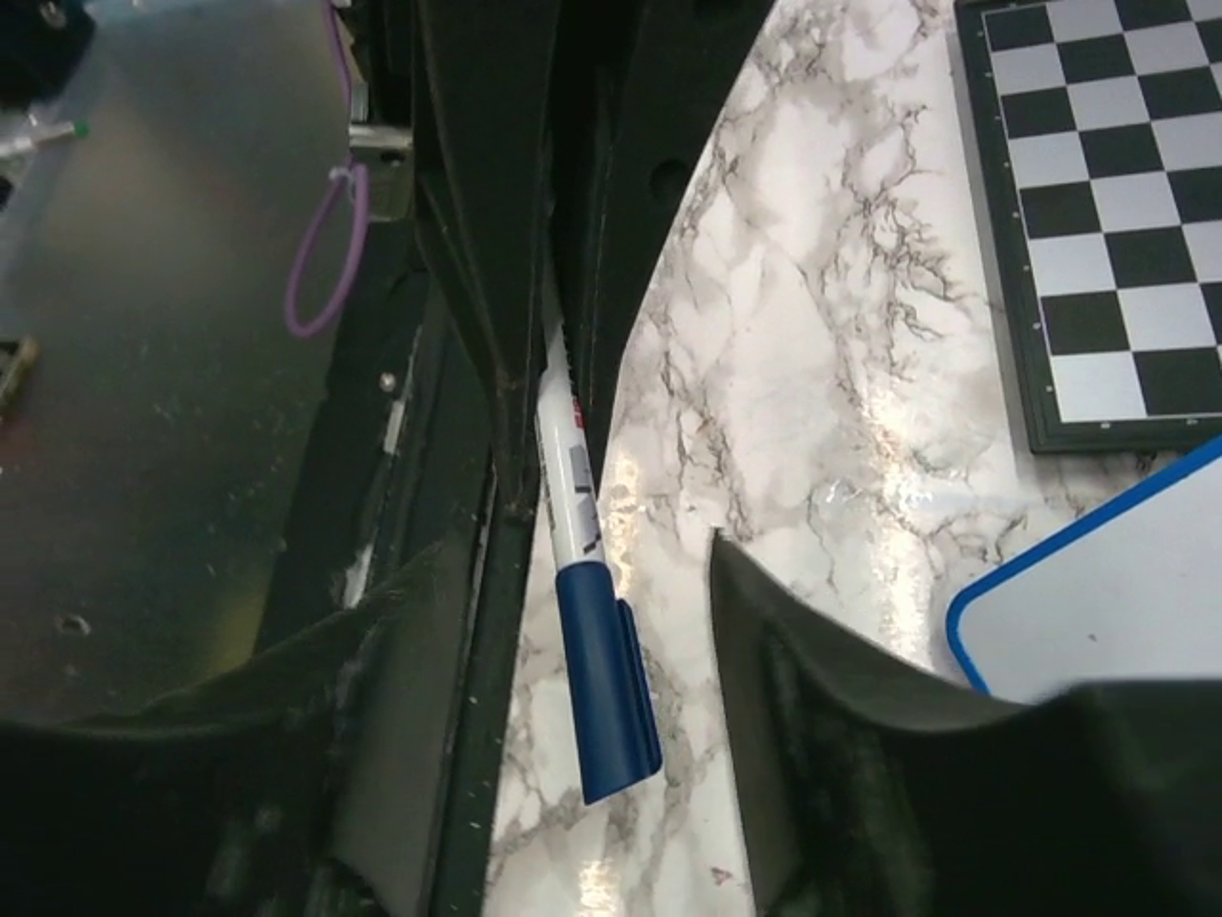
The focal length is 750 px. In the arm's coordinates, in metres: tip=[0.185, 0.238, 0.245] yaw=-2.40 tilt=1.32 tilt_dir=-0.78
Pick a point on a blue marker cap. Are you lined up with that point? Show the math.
Blue marker cap: pixel (608, 688)
Going straight down, the gripper lands at: (585, 561)
Offset right in the picture ≈ 0.006 m
Offset up in the picture ≈ -0.026 m
Picture right, in the arm's axes = (cos(yaw), sin(yaw)) = (cos(-2.40), sin(-2.40)) = (-0.737, -0.675)
Picture up, in the arm's axes = (-sin(yaw), cos(yaw)) = (0.675, -0.737)
Move = offset right × picture right + offset up × picture up = 0.006 × (-0.737, -0.675) + (-0.026) × (0.675, -0.737) = (-0.022, 0.015) m
New position = tip + move = (0.185, 0.238) + (-0.022, 0.015) = (0.163, 0.253) m
Distance to move = √((-0.022)² + 0.015²) = 0.027 m
Lined up (within 0.02 m)? 0.027 ≥ 0.02, so no
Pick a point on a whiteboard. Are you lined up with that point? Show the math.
Whiteboard: pixel (1117, 597)
Going straight down, the gripper lands at: (585, 561)
Offset right in the picture ≈ 0.160 m
Offset up in the picture ≈ 0.023 m (measured parallel to the ground, though from here the point appears below the landing spot)
Picture right, in the arm's axes = (cos(yaw), sin(yaw)) = (cos(-2.40), sin(-2.40)) = (-0.737, -0.675)
Picture up, in the arm's axes = (-sin(yaw), cos(yaw)) = (0.675, -0.737)
Move = offset right × picture right + offset up × picture up = 0.160 × (-0.737, -0.675) + 0.023 × (0.675, -0.737) = (-0.102, -0.125) m
New position = tip + move = (0.185, 0.238) + (-0.102, -0.125) = (0.083, 0.113) m
Distance to move = √((-0.102)² + (-0.125)²) = 0.161 m
Lined up (within 0.02 m)? 0.161 ≥ 0.02, so no
